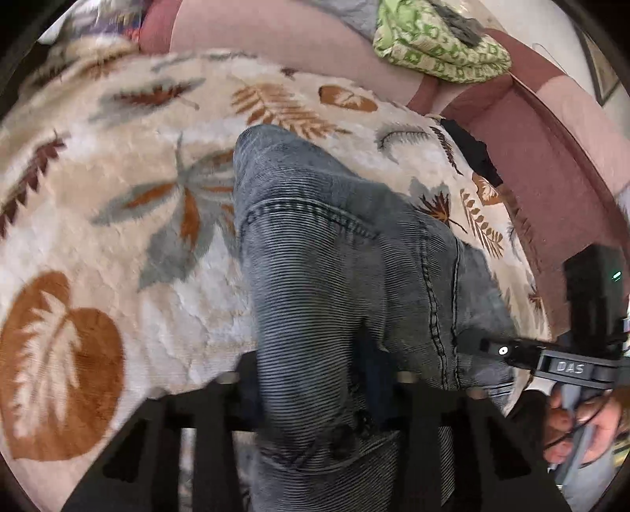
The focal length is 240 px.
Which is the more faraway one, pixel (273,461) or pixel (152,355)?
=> pixel (152,355)
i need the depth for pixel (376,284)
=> 12.1 cm
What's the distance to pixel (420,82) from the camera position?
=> 43.9 cm
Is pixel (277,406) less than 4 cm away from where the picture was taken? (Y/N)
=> N
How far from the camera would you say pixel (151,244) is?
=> 12.5 cm
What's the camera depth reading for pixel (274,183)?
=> 11.3 cm
